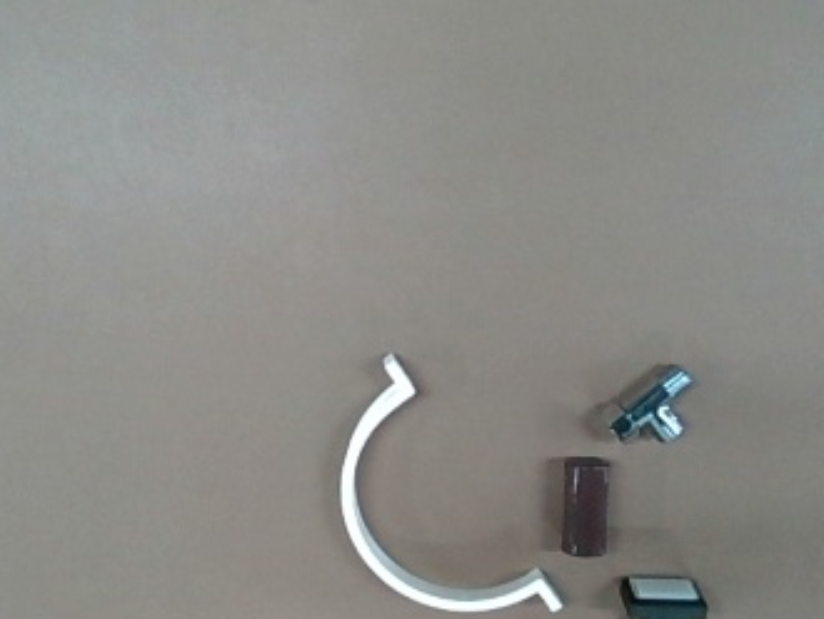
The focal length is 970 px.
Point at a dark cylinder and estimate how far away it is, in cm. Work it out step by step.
Position in the image: (583, 535)
Opposite edges: (584, 555), (587, 458)
Apparent size = √((587 − 584)² + (555 − 458)²) = 97 px
Real size ≈ 6.4 cm
Distance from the camera = focal length × real size / apparent size = 970 × 6.4 / 97 = 64.0 cm
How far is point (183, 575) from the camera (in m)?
0.668
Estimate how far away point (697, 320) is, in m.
0.620
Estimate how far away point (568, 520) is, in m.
0.629
